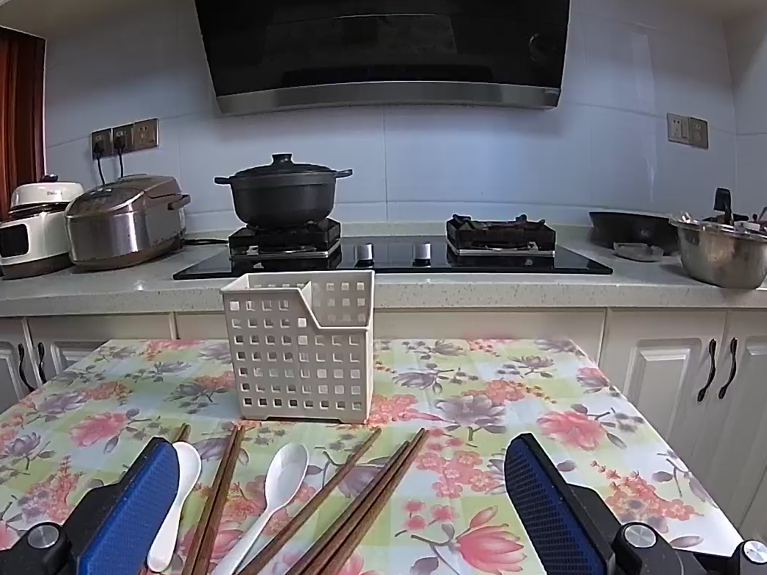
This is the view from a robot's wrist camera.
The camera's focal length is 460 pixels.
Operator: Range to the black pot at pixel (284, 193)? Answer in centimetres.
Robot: 88.2 centimetres
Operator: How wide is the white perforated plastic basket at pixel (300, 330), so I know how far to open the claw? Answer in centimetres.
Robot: 14.5 centimetres
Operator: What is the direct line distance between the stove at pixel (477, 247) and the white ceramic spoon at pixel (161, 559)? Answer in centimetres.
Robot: 78.6 centimetres
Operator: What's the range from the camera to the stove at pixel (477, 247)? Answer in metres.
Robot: 0.872 metres
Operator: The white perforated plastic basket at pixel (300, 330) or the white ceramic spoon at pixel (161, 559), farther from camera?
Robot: the white perforated plastic basket
